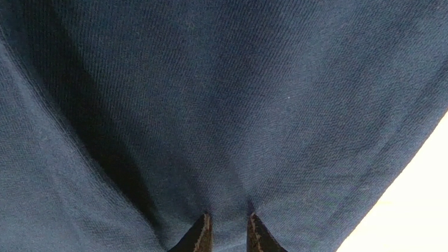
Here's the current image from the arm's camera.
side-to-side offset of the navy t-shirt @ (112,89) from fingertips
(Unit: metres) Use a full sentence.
The side offset from the fingertips to the navy t-shirt @ (112,89) works out to 0.031 metres left.
